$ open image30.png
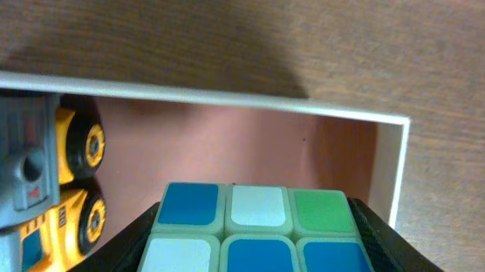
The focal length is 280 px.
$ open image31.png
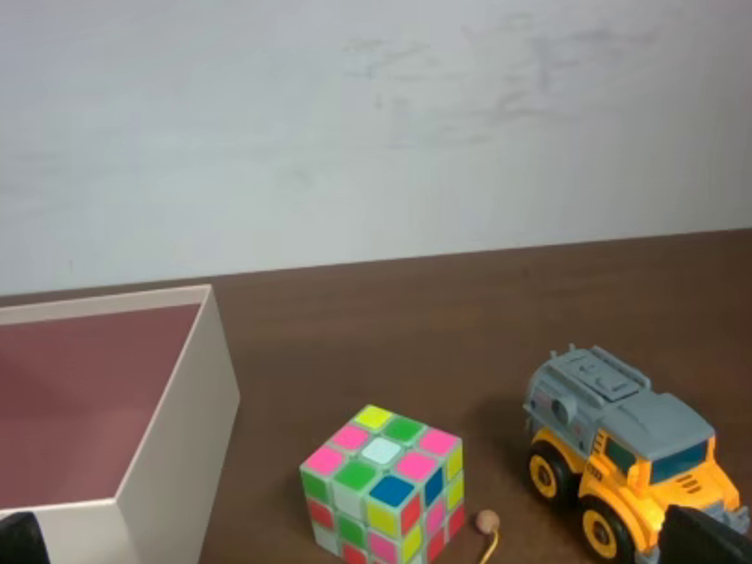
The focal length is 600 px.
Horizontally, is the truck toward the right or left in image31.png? right
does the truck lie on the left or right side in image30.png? left
